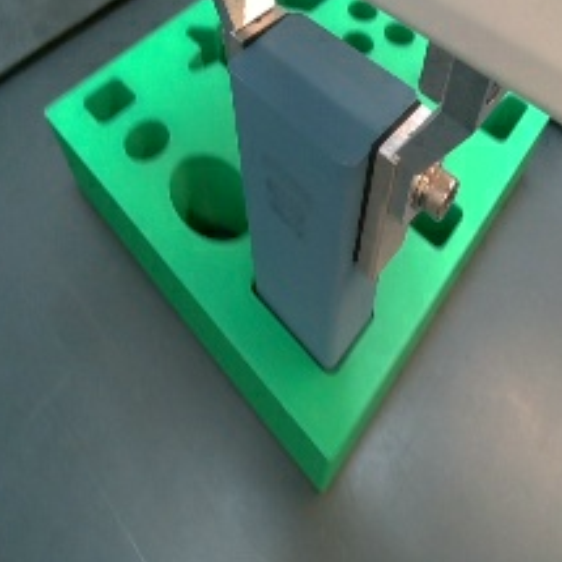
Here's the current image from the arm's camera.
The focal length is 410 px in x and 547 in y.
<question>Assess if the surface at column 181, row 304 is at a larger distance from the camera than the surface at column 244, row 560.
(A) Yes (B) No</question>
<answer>(A) Yes</answer>
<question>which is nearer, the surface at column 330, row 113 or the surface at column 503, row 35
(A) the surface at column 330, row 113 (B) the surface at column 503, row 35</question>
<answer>(B) the surface at column 503, row 35</answer>
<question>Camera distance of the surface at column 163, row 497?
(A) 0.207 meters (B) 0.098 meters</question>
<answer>(A) 0.207 meters</answer>
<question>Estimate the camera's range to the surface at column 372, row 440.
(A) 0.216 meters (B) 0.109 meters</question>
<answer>(A) 0.216 meters</answer>
